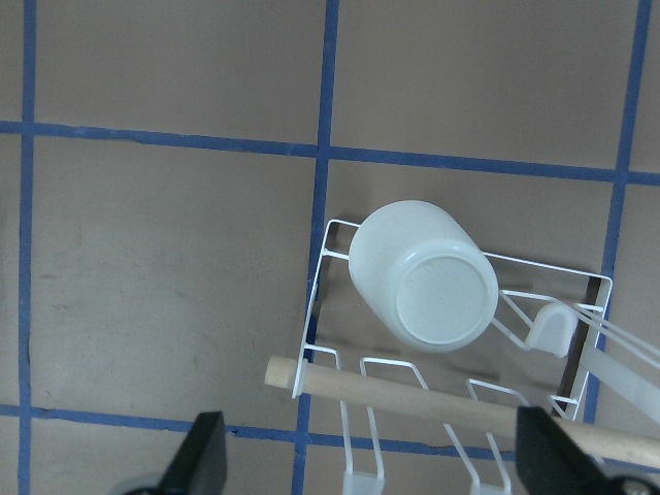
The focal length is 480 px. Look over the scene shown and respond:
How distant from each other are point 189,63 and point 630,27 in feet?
1.118

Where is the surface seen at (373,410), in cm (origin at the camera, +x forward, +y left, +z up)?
(40.0, -3.2, -14.0)

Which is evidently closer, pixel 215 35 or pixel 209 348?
pixel 215 35

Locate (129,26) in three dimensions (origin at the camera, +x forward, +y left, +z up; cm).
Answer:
(36.8, 16.0, 16.9)

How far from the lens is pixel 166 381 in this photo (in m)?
0.400

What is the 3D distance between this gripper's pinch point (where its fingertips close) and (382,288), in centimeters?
8.1

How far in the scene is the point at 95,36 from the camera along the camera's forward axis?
0.370 m

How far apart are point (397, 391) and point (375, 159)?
0.677 ft

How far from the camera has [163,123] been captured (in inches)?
14.82

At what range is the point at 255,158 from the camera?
1.240 feet

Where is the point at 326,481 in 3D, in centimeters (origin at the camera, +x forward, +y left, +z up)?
(40.7, 0.8, -20.2)

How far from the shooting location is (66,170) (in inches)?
15.02

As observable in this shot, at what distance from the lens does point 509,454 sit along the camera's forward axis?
1.321ft

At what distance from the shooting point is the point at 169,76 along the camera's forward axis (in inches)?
14.66

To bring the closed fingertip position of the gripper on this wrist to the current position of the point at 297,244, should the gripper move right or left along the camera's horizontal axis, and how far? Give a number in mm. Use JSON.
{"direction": "left", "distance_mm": 42}

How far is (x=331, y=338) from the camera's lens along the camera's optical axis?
0.392m

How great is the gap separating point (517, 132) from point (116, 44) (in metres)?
0.320

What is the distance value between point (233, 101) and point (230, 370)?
219 mm

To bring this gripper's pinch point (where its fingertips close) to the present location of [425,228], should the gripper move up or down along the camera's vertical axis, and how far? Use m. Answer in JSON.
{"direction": "up", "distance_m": 0.068}

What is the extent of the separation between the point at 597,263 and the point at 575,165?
81 mm

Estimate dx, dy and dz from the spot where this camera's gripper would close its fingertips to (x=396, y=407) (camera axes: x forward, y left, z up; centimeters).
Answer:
(6.0, -1.7, -1.5)

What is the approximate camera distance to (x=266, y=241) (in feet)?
1.263

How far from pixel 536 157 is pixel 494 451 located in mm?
243

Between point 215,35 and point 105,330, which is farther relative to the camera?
point 105,330
